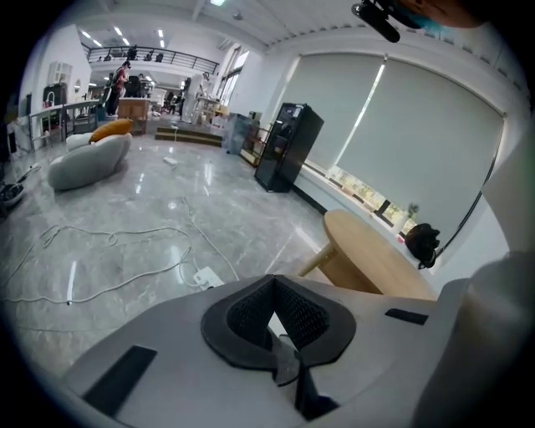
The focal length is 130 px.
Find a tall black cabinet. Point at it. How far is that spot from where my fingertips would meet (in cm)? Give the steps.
Where the fingertips would meet: pixel (279, 270), depth ≈ 11.0 cm
Tall black cabinet: pixel (288, 146), depth ≈ 123.2 cm
Ahead = object depth − fingertip depth = 123.2 − 11.0 = 112.2 cm
Right of the fingertips ≈ 18.0 cm
Down from the fingertips ≈ -74.3 cm
Total distance = √(ahead² + right² + down²) = √(112.2² + 18.0² + (-74.3)²) = 135.8 cm
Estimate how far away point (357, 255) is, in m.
0.299
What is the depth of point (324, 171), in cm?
171.2
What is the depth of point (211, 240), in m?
0.682
